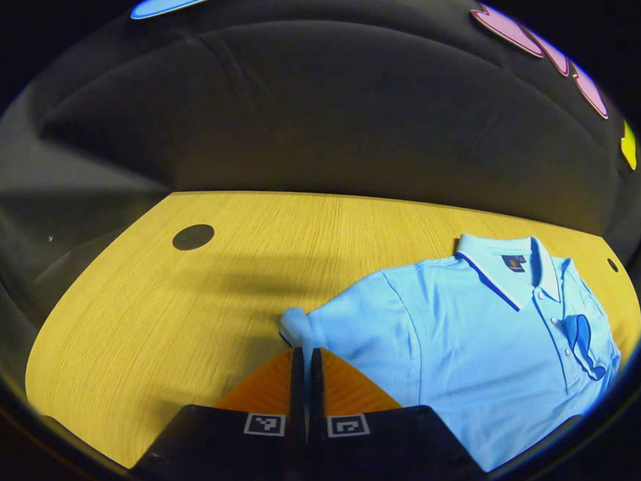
### Need depth of the wooden table at 150,326 from the camera. Report lengths in cm. Leave out the unit.
13.4

### How far away from the viewer does the light blue polo shirt at 486,348 sit? Report lengths in cm. Leave out the unit.
13.5

### How far off is the spot at 432,275 from whoever took this picture? Report lengths in cm. Leave out the unit.
19.8

